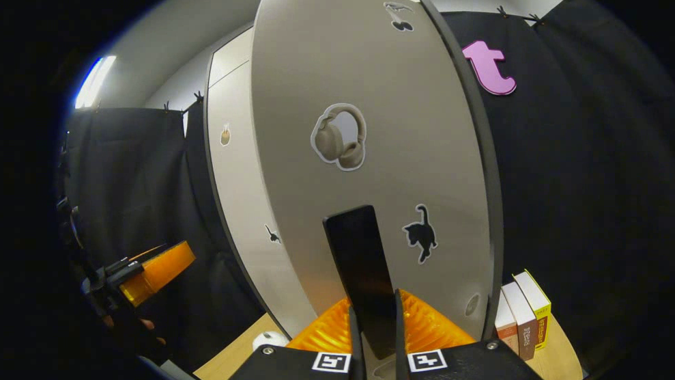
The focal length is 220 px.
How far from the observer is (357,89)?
16.4cm

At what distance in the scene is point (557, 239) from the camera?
20.76 inches

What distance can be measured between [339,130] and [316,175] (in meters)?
0.042

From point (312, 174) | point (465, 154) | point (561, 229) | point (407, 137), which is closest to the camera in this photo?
point (312, 174)

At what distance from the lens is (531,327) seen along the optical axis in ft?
0.744

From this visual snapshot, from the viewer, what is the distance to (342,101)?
0.158 m

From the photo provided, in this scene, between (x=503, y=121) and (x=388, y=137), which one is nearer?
(x=388, y=137)

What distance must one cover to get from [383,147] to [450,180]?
0.330 feet

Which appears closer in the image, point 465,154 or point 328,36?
point 328,36

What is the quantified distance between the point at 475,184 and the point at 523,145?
63.1 centimetres

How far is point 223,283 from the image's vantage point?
0.910m

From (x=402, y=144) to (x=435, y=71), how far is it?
141mm

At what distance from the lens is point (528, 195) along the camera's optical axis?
23.38 inches

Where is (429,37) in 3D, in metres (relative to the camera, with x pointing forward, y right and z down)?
(0.221, 0.118, -0.254)

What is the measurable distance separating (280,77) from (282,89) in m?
0.012

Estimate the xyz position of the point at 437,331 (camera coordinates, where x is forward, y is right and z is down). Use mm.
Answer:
(77, 45, 79)

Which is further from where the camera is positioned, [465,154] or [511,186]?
[511,186]

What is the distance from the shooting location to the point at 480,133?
248 millimetres

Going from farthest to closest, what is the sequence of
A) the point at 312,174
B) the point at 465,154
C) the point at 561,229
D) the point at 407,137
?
the point at 561,229 → the point at 465,154 → the point at 407,137 → the point at 312,174

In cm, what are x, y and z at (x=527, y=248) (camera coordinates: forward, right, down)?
(61.1, 76.2, 27.5)

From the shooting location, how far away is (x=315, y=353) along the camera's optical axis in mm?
67

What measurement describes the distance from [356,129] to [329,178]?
0.164 ft

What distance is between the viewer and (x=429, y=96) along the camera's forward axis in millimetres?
208
